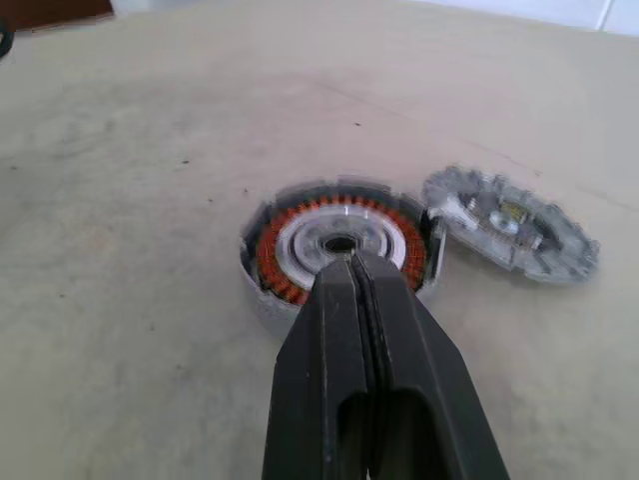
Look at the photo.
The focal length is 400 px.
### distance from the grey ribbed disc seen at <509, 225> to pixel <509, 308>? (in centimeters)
5.0 centimeters

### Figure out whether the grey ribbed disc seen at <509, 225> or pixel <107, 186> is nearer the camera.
the grey ribbed disc seen at <509, 225>

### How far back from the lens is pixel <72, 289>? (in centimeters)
19.8 centimeters

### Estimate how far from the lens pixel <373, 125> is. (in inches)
12.0 inches

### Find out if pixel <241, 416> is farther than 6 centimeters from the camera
yes

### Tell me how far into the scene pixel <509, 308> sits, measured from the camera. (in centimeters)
17.0 centimeters

